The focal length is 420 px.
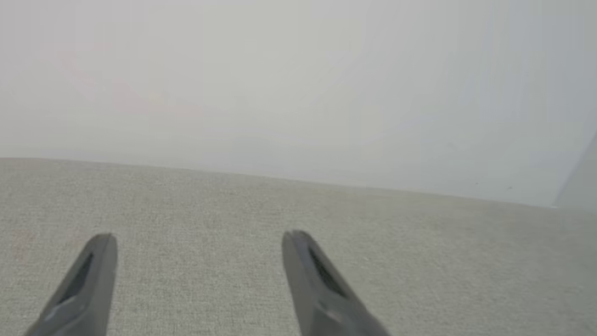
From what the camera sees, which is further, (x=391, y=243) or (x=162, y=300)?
(x=391, y=243)

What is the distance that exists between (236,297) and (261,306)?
0.058ft

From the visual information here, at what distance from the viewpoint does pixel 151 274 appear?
0.28 meters

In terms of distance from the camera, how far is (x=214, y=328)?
253mm

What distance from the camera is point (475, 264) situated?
37.1 cm

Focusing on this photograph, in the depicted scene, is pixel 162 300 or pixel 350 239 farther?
pixel 350 239

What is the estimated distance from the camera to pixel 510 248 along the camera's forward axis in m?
0.41

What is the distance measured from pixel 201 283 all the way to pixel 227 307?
1.02 inches

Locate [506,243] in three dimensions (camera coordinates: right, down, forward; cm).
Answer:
(18.0, 6.8, 41.3)

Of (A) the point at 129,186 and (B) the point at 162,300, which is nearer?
(B) the point at 162,300

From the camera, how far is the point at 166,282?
274mm

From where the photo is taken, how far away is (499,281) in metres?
0.36

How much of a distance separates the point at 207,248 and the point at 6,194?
19.2cm

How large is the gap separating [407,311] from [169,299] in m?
0.16

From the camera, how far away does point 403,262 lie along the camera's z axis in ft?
1.16

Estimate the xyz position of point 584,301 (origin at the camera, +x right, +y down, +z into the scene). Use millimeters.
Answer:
(215, 103, 362)

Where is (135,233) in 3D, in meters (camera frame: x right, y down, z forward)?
(-0.129, 0.053, 0.311)

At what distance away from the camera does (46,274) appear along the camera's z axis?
255 mm

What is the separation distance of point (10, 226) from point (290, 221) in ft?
0.77

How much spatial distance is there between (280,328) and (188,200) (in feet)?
0.51

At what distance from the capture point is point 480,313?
32.1 cm
